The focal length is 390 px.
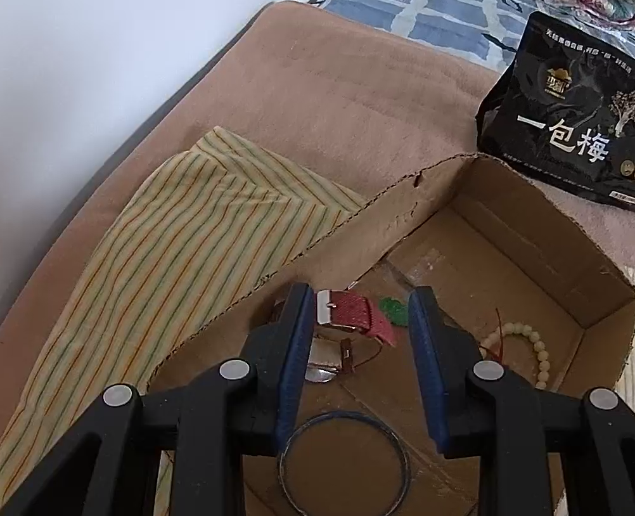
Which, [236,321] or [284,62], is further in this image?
[284,62]

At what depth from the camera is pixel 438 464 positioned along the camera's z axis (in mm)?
193

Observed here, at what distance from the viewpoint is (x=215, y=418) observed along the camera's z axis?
0.07 meters

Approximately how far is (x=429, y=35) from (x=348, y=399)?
521 millimetres

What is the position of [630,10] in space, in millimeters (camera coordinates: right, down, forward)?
(842, -639, 636)

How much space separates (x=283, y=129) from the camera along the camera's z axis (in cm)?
32.4

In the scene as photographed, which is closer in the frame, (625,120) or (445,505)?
(445,505)

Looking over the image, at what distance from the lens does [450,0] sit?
2.007 ft

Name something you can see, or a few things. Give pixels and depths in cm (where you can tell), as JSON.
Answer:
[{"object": "red-strap watch", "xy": [353, 314], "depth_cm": 18.0}, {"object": "thin dark bangle", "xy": [345, 472]}, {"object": "black snack bag", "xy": [592, 127], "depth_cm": 28.6}, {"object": "cream bead bracelet", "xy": [521, 348]}, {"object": "green pendant", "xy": [395, 309]}, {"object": "open cardboard box", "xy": [540, 203], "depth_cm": 23.1}]

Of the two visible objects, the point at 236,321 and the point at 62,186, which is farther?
the point at 62,186

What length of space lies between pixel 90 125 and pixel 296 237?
185mm

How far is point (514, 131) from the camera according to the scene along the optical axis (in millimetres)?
307

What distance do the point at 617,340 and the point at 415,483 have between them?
0.15 meters

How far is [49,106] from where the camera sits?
206 mm

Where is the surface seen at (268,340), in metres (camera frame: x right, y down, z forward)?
(-0.013, 0.021, 0.100)

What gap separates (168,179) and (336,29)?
294 mm

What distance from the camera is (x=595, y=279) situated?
0.22 meters

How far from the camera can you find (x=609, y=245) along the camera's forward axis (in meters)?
0.30
